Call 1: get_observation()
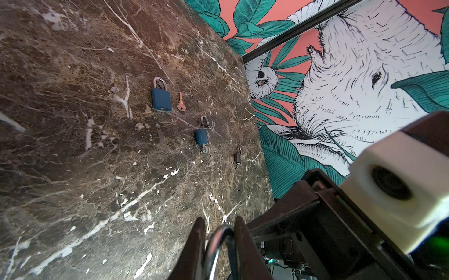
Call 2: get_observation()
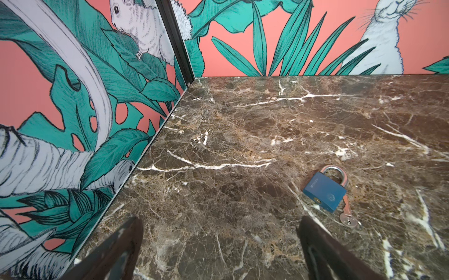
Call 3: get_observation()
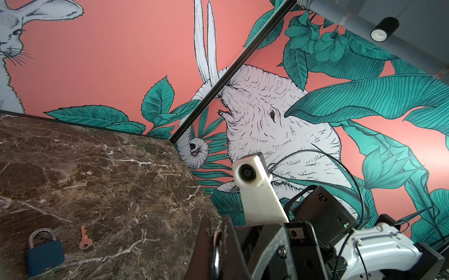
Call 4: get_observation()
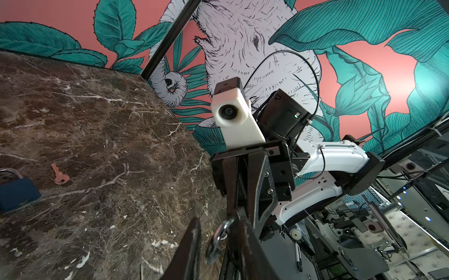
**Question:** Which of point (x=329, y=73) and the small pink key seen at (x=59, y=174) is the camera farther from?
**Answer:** Point (x=329, y=73).

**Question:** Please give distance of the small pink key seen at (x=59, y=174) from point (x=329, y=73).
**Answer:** roughly 86.4 cm

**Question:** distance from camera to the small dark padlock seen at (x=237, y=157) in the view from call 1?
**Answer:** The small dark padlock seen at (x=237, y=157) in the view from call 1 sits about 51.4 cm away.

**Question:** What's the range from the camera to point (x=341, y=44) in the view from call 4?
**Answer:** I'd say 60.2 cm.

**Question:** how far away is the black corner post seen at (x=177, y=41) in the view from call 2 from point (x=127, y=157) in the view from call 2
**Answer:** roughly 36.5 cm

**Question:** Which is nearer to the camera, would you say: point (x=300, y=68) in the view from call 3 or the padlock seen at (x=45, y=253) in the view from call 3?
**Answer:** The padlock seen at (x=45, y=253) in the view from call 3 is nearer the lens.

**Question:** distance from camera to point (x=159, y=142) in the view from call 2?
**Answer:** Close to 38.5 cm.

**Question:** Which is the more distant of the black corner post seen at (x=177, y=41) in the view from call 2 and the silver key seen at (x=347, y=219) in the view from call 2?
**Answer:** The black corner post is further away.

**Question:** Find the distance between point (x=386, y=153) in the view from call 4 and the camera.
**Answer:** Its depth is about 64.7 cm.

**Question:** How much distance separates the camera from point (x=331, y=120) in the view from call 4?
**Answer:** It's 66.9 cm away.

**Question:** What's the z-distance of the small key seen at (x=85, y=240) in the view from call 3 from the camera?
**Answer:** That's 29.6 cm.

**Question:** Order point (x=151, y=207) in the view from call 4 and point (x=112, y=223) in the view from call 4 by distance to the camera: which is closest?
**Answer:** Point (x=112, y=223) in the view from call 4 sits closer.

